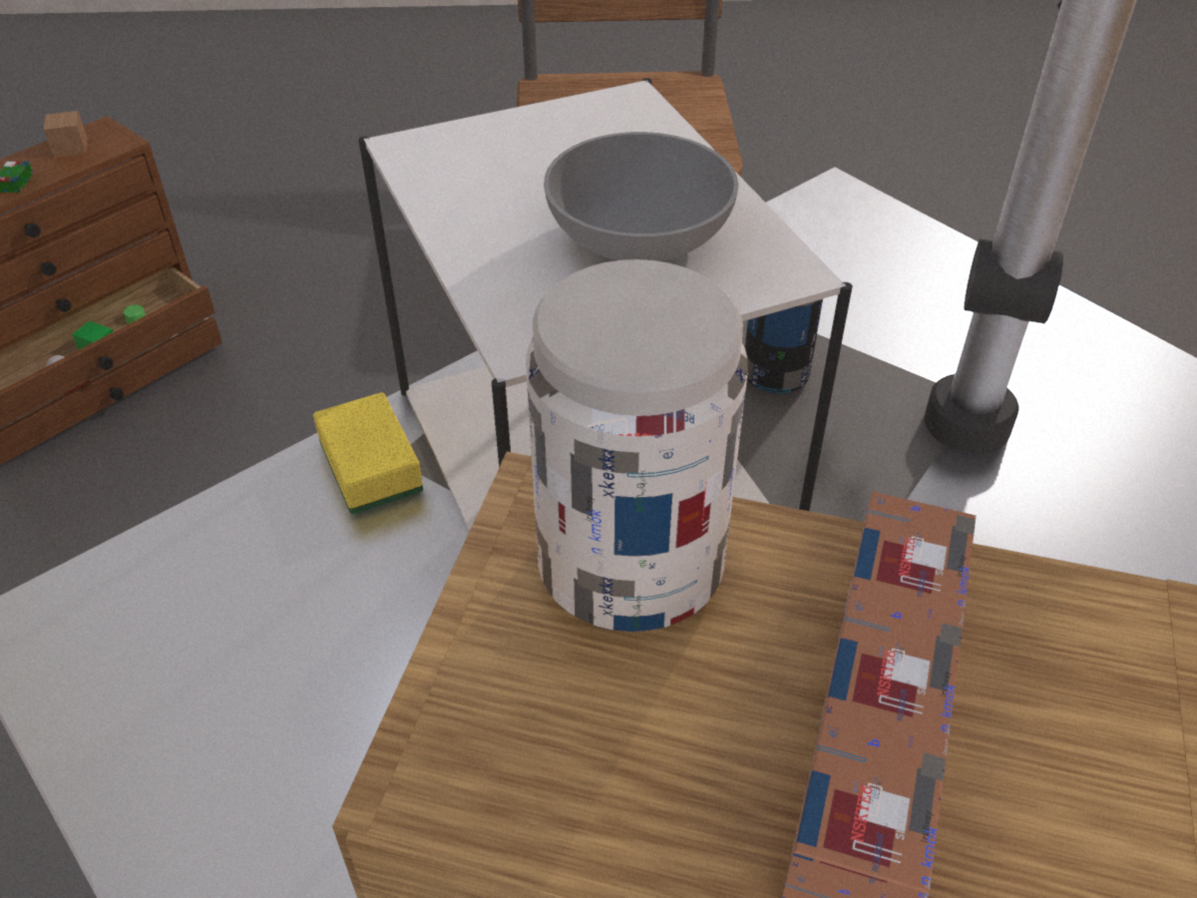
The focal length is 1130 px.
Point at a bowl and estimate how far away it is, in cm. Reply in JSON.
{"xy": [640, 195], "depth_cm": 78.8}
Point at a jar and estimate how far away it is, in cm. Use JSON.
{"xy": [634, 440], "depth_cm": 41.0}
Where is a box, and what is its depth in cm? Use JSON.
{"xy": [887, 709], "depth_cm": 42.4}
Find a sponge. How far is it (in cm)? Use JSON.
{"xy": [368, 452], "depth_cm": 93.6}
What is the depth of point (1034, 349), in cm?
108.2
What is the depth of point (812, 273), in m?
0.735
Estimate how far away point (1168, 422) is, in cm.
100.9
